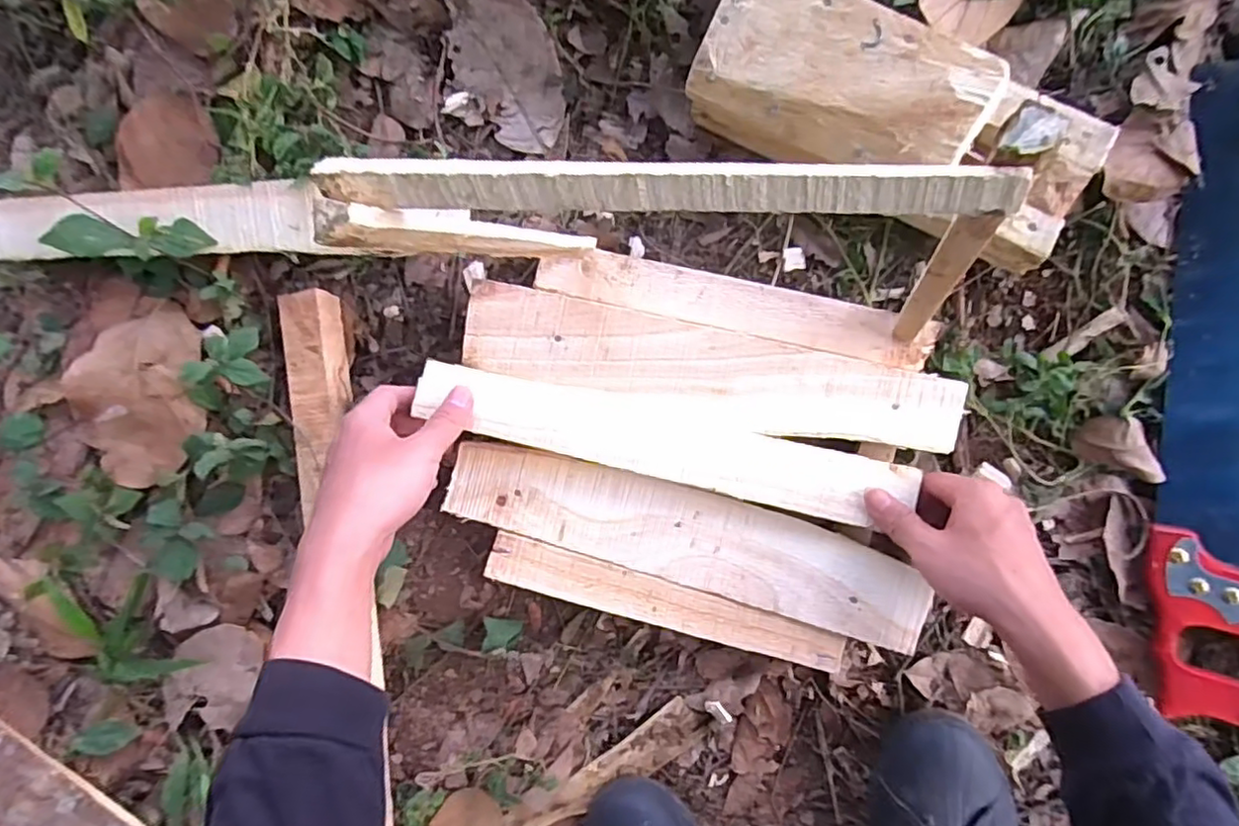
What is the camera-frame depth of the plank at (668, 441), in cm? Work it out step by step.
Opposite edges: (417, 380), (912, 502)
Physical size parallel to the image plane ≈ 35.3 cm
Apparent size = √((912 − 417)² + (502 − 380)²) = 510 px
Focal length ≈ 640 px
Distance = focal length × physical size / apparent size = 640 × 35.3 / 510 = 44.3 cm
